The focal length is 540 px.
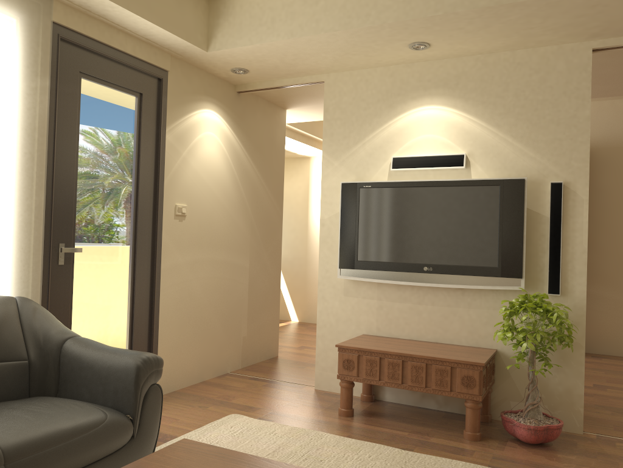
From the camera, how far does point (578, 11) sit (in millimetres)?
3161

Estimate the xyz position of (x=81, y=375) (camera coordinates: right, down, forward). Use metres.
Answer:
(-1.11, 0.68, 2.61)

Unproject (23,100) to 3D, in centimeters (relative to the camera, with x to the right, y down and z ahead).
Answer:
(-162, -75, 304)

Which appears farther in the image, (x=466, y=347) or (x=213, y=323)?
(x=213, y=323)

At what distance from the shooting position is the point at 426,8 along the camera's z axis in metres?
3.30

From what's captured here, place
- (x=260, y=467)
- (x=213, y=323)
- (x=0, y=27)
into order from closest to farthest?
(x=260, y=467) < (x=0, y=27) < (x=213, y=323)

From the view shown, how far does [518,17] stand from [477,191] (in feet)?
3.73

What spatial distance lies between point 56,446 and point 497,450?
2.42 metres

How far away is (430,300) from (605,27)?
2.12 metres

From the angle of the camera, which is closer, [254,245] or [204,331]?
[204,331]

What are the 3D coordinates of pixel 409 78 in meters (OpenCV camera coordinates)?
(0.75, -1.19, 4.15)

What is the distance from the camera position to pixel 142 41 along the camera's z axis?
151 inches

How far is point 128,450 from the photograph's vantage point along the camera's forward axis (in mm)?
2424

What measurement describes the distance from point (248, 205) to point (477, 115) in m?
2.25

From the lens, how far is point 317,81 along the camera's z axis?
453 centimetres

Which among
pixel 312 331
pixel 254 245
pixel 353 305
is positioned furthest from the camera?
pixel 312 331

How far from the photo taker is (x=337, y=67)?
4.30m

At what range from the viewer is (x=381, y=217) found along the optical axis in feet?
13.4

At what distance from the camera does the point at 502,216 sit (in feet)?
12.1

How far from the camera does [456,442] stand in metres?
3.33

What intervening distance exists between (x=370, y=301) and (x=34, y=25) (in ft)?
9.57

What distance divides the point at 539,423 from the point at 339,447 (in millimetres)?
1247
